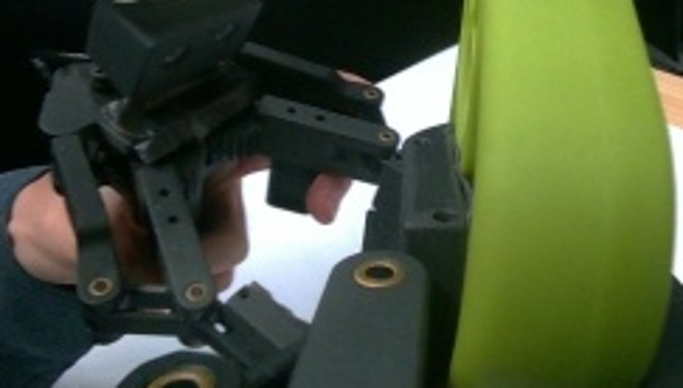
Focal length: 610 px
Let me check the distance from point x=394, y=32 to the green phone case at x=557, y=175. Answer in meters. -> Best guess: 1.429 m.
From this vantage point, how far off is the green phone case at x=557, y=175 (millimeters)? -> 54 mm or so.
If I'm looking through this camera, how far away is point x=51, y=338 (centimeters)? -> Looks like 27.9 cm.
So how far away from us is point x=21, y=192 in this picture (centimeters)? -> I'd say 25.8 cm.
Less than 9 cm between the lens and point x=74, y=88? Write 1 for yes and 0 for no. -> 0
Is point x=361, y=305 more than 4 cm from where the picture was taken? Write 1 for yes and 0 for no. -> 1
